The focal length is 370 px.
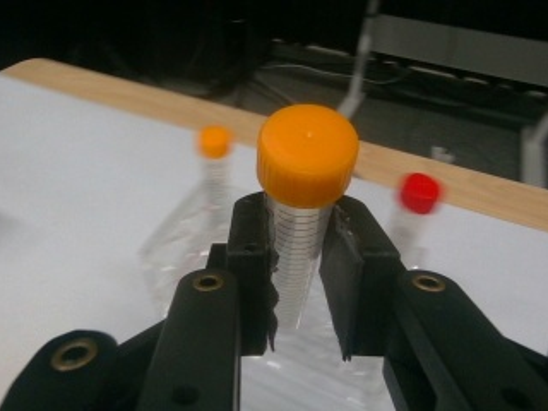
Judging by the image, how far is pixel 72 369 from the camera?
5.4 cm

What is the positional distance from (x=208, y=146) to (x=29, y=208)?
0.731 ft

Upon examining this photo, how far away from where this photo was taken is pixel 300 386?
237 millimetres

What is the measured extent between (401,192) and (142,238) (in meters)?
0.219

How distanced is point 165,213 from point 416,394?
0.982 feet

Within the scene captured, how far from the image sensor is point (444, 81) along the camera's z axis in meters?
1.923

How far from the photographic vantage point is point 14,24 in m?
1.183

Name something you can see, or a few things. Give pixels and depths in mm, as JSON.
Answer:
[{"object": "orange-capped tube", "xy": [307, 206], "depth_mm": 67}]

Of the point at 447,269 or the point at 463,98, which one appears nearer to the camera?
the point at 447,269

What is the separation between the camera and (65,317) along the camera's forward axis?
259 millimetres

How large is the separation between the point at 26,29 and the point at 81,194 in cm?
125.2

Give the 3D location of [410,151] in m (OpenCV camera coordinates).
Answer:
(0.534, -0.213, 1.487)

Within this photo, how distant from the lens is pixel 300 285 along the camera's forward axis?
10.5 centimetres

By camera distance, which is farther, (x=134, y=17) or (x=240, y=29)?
(x=240, y=29)

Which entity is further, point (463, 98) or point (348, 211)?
point (463, 98)

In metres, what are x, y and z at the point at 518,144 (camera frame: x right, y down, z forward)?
(0.999, -0.250, 1.557)

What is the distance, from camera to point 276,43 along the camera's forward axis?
7.070 feet

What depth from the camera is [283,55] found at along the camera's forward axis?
6.787 feet
